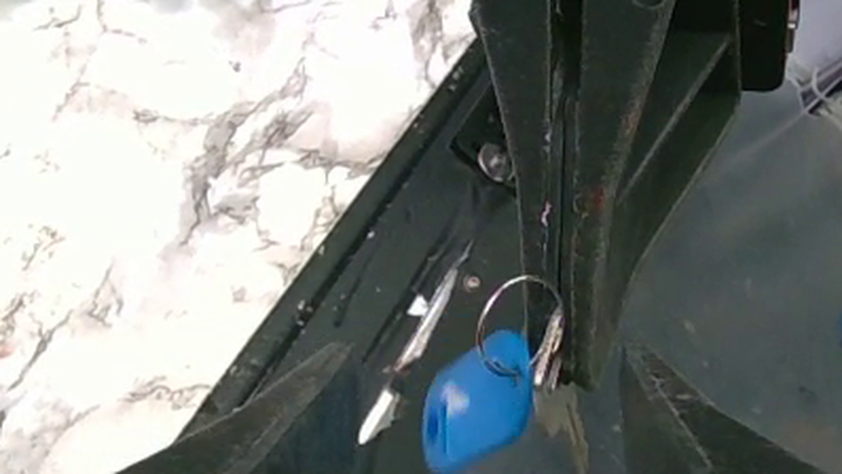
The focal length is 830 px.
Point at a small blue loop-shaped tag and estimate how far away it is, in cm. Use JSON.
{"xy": [481, 409], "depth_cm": 15.4}
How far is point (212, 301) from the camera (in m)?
0.460
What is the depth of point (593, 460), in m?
0.561
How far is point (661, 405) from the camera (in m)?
0.112
